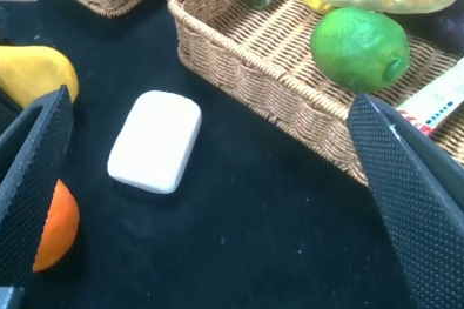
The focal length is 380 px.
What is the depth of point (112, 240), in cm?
29.6
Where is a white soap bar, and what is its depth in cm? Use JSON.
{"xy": [149, 158], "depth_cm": 30.8}
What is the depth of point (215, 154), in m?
0.325
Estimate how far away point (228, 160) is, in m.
0.321
